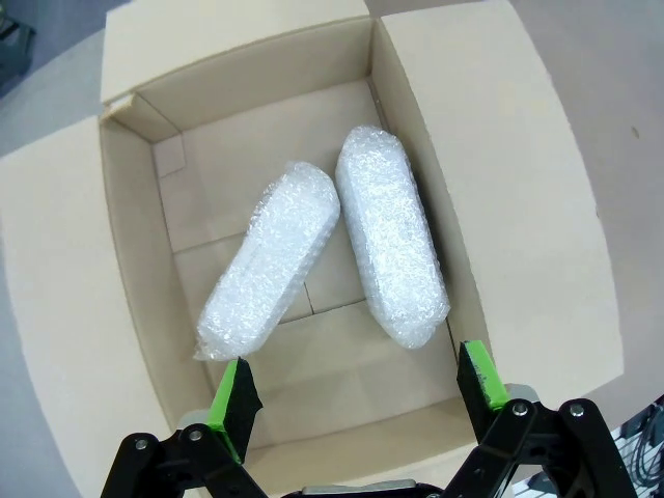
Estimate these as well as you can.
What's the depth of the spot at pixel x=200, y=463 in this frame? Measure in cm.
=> 8.1 cm
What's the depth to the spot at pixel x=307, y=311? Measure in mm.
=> 357 mm
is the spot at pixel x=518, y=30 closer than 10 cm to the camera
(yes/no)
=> no
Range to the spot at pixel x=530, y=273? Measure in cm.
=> 24.7 cm
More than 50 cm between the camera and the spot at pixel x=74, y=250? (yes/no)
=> no
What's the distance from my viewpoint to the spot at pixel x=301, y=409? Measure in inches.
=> 13.9 in
